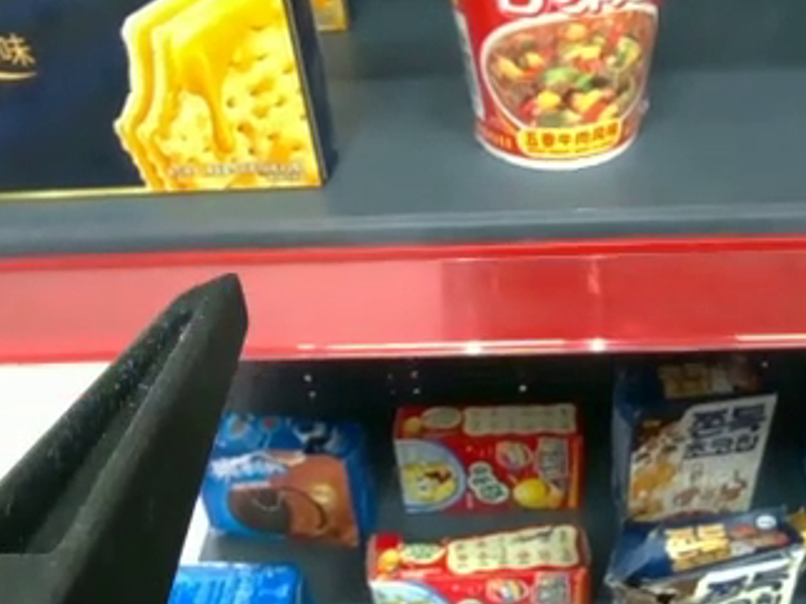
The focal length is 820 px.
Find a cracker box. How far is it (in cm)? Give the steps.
Location: (484, 585)
Opposite edges: (372, 590), (587, 578)
Size in pixels = sqrt((587 - 372)^2 + (590 - 578)^2) = 215 px
Physical size ≈ 14.8 cm
Depth = focal length * physical size / size in pixels = 820 * 14.8 / 215 = 56.4 cm
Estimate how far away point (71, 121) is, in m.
0.30
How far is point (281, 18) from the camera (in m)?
0.28
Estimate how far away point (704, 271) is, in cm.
28.7
